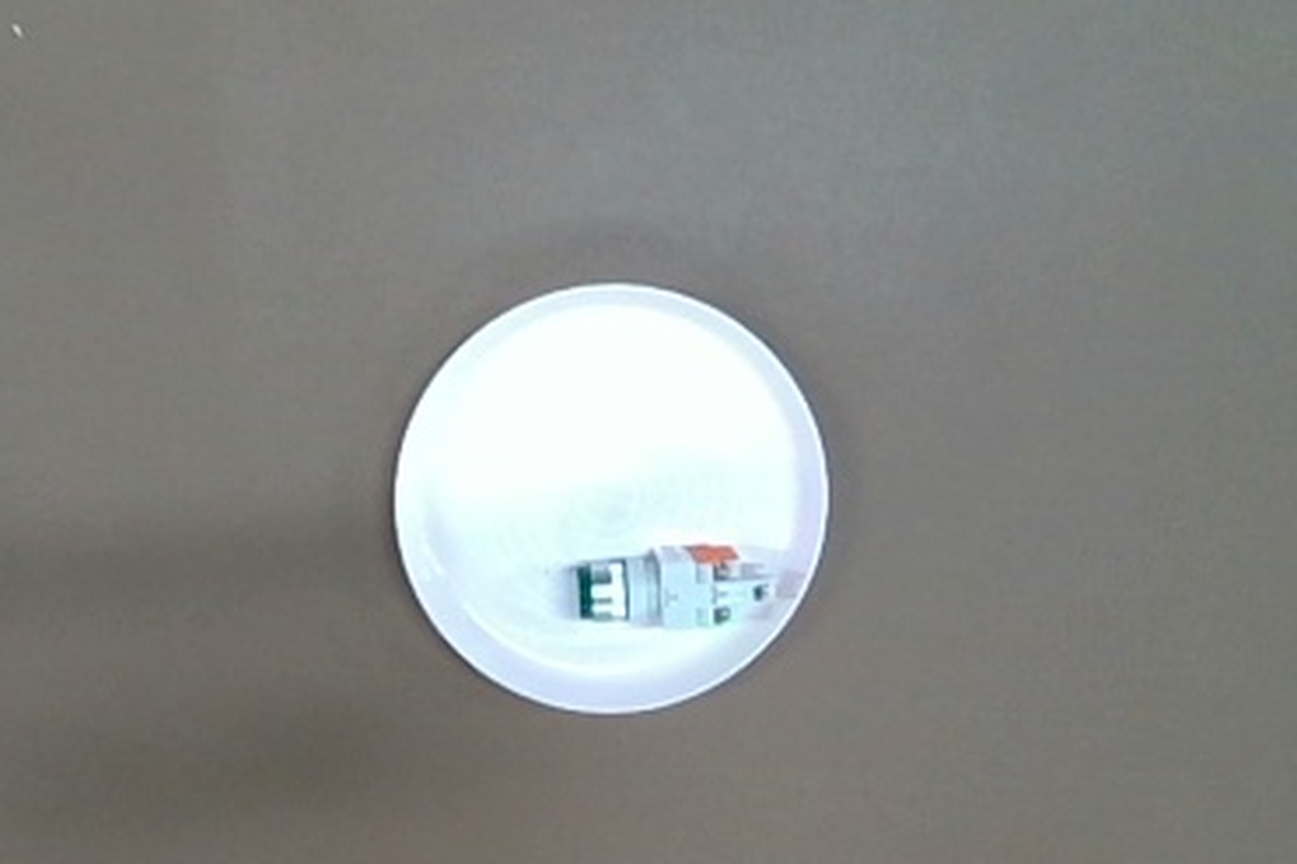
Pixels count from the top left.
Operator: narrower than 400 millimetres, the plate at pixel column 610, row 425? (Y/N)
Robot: Y.
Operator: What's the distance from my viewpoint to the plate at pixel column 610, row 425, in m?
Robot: 0.584
